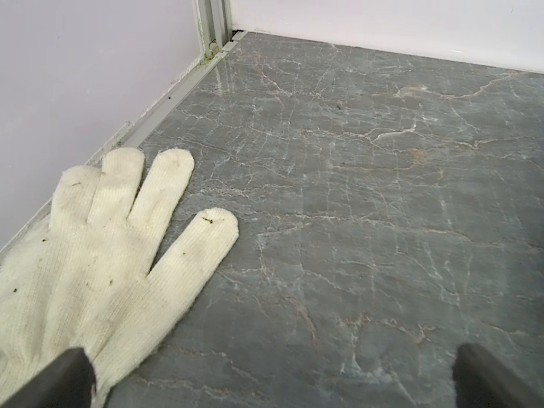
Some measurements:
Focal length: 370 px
If this picture were projected onto a translucent screen, which side would the white knit glove at (x=78, y=292) be on for someone watching from behind it: right or left?
Right.
Suppose the picture is rotated 270 degrees clockwise. Is the white knit glove at (x=78, y=292) then in the top or bottom half?
Bottom.
